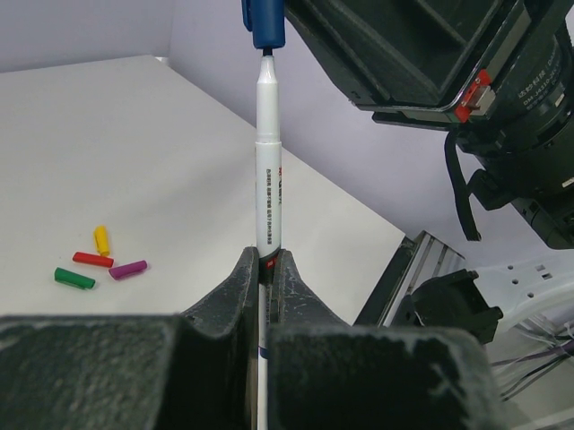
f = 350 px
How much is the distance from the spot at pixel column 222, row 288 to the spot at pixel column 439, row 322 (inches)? Approx. 13.3 in.
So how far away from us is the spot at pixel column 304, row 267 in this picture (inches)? Approx. 20.5 in.
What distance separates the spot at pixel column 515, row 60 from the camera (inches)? Approx. 5.0 in.
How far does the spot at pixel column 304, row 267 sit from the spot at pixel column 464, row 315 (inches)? Approx. 8.8 in.
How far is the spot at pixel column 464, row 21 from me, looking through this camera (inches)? Approx. 4.8 in.
